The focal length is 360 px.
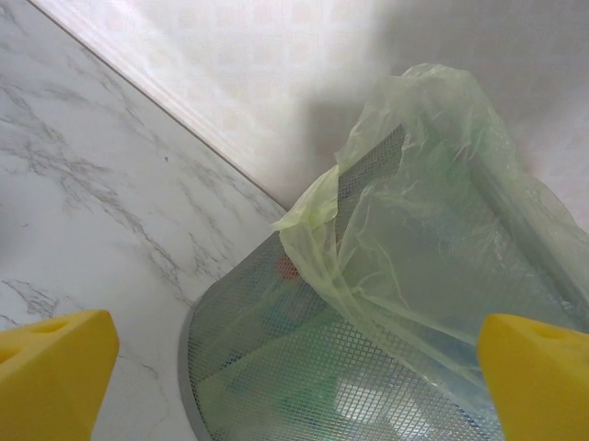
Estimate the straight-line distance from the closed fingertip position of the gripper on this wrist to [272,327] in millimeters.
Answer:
163

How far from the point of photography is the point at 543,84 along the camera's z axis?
48.2 cm

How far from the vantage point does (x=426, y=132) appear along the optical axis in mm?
181

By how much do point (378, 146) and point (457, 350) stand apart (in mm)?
127

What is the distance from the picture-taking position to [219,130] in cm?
54.4

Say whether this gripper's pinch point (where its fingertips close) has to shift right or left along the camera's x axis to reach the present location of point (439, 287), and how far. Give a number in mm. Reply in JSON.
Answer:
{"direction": "right", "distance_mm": 64}

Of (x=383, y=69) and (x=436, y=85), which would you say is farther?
(x=383, y=69)

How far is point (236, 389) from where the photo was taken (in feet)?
0.862

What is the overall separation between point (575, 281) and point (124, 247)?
33.8cm

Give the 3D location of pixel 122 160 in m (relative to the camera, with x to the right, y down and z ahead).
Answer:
(-0.191, -0.066, 0.403)

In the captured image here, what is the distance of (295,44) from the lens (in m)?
0.462

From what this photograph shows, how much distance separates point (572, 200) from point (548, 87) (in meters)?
0.231

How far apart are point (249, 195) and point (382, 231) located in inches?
15.98

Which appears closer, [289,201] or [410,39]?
[410,39]

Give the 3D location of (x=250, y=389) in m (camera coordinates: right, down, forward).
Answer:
(-0.030, 0.121, 0.255)

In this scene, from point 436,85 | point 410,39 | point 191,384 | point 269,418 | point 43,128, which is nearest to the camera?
point 436,85

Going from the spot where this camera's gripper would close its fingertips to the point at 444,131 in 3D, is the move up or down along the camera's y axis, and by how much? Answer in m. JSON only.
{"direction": "up", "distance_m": 0.072}

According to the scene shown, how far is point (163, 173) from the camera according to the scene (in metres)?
0.441

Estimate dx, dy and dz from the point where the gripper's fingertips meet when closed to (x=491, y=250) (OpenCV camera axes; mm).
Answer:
(82, -17, 54)

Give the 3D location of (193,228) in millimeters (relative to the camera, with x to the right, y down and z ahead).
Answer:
(-118, 11, 427)

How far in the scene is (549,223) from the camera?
144 millimetres

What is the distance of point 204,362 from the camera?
290 mm

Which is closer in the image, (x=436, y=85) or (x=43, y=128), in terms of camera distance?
(x=436, y=85)

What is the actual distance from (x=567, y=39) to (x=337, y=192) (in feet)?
1.375

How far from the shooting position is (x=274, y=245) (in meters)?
0.285

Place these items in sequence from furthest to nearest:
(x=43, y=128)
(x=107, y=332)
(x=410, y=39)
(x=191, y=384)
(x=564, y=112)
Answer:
(x=564, y=112) > (x=410, y=39) > (x=43, y=128) > (x=191, y=384) > (x=107, y=332)

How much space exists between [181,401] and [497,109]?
0.534 meters
